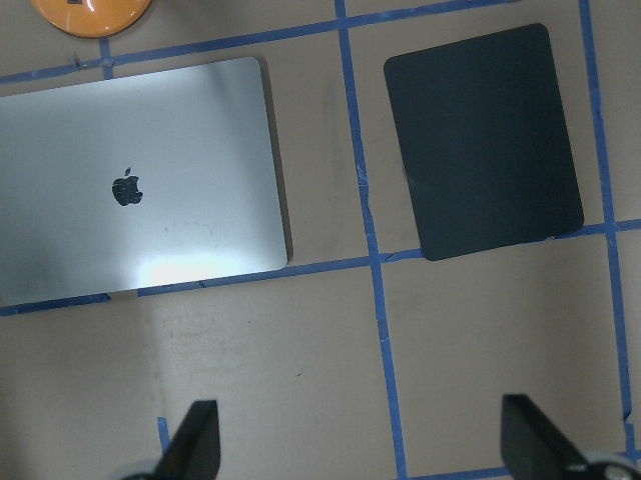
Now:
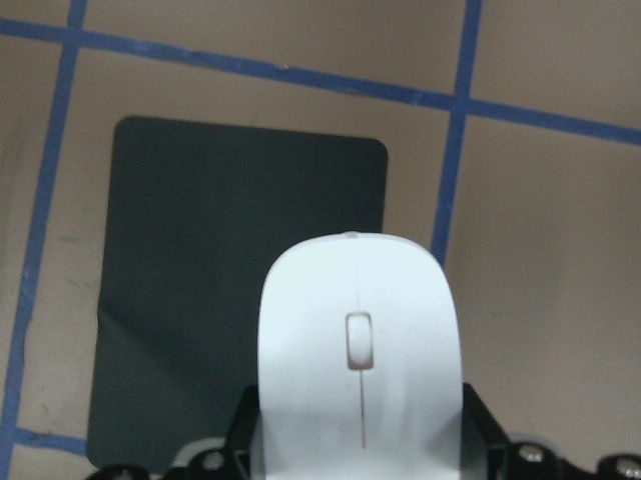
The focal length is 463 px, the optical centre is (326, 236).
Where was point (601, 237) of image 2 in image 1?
out of view
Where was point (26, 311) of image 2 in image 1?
[359, 181]
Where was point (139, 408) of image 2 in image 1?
[439, 214]
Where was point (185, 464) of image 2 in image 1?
on the gripper
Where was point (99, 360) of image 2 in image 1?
[408, 195]
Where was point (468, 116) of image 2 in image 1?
out of view
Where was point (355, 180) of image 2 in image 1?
[520, 47]
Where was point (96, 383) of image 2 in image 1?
[411, 208]
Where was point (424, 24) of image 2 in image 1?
out of view
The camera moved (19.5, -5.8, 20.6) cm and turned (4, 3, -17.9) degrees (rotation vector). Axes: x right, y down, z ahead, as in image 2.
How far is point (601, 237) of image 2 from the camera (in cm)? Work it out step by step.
Same point in image 1: out of view, so can't triangulate
Estimated depth ~ 27.5 cm
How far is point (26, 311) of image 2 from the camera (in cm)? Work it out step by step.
Same point in image 1: (359, 181)
Lens distortion: small
Corrected for the turn = (359, 181) rotated by (-4, -3, 17.9) degrees = (345, 222)
Shift in x = 345 - 26 = 319 px
Pixels from centre = 345 - 326 = 19 px
Depth = (focal length * move right - pixels from centre * move ahead) / shift = (463 * 19.5 - 19 * 20.6) / 319 = (9028.5 - 391.4) / 319 = 8637.1 / 319 = 27.1 cm
